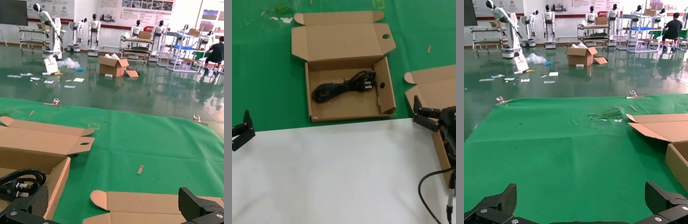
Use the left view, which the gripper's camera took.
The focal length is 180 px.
### What's the distance from my viewpoint to the lid at (162, 205) (meters)? Answer in JSON.
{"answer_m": 0.35}

### Find the distance between the spot at pixel (149, 97) and the lid at (162, 205). I need it in meters. Answer in JSON.
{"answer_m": 3.06}

### Could you check if the spot at pixel (67, 20) is closer to the camera than 9 meters? Answer in JSON.
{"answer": true}

### Distance of the spot at pixel (183, 24) relative to the spot at pixel (137, 102) (meters)? Answer in JSON.
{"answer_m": 3.47}

### Range to the spot at pixel (51, 161) (meters)? Answer in JSON.
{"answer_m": 0.39}

### What depth does the camera see the spot at pixel (47, 215) at (meters)? Answer in JSON.
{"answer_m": 0.26}

### whether the spot at pixel (149, 97) is farther from the viewer than the spot at pixel (183, 24)
Answer in JSON.
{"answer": false}

